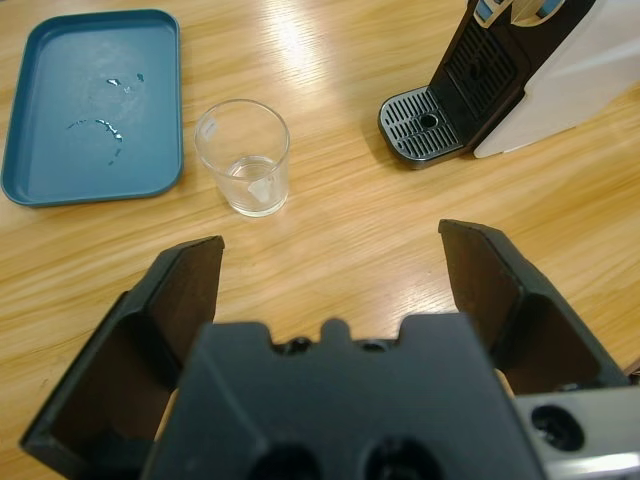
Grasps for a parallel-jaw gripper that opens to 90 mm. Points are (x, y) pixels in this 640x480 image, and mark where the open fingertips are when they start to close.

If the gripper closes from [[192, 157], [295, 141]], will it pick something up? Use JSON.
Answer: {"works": true}

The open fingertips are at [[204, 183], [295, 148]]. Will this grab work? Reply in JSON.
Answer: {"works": true}

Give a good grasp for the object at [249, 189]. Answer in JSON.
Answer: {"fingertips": [[191, 159], [295, 139]]}

